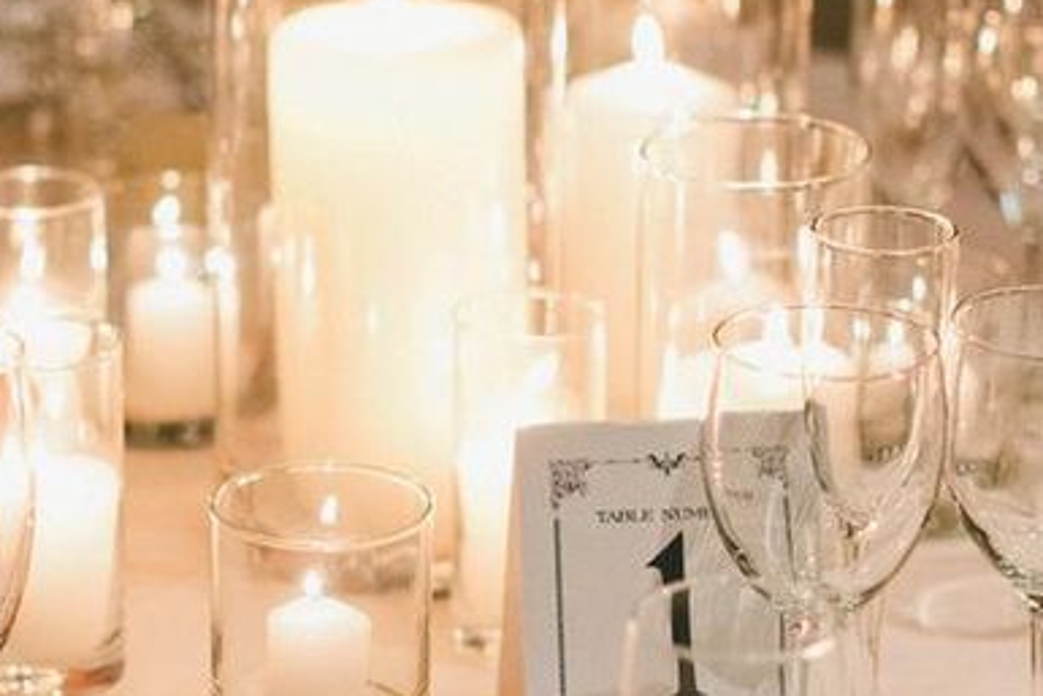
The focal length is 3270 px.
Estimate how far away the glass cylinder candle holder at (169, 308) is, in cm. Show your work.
Opposite edges: (165, 170), (174, 447)
Actual span ≈ 17.3 cm
Apparent span = √((174 − 165)² + (447 − 170)²) = 277 px
Distance from the camera = focal length × actual span ÷ apparent span = 3270 × 17.3 ÷ 277 = 204.2 cm
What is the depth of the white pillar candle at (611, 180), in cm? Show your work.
Opposite edges: (718, 78), (609, 408)
Actual span ≈ 21.1 cm
Apparent span = √((718 − 609)² + (408 − 78)²) = 348 px
Distance from the camera = focal length × actual span ÷ apparent span = 3270 × 21.1 ÷ 348 = 198.3 cm
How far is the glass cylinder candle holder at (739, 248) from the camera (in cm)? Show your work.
Opposite edges: (699, 116), (699, 419)
Actual span ≈ 17.2 cm
Apparent span = 419 − 116 = 303 px
Distance from the camera = focal length × actual span ÷ apparent span = 3270 × 17.2 ÷ 303 = 185.6 cm
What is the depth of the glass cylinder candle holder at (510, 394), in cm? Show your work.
Opposite edges: (501, 293), (499, 640)
Actual span ≈ 18.8 cm
Apparent span = √((501 − 499)² + (640 − 293)²) = 347 px
Distance from the camera = focal length × actual span ÷ apparent span = 3270 × 18.8 ÷ 347 = 177.2 cm
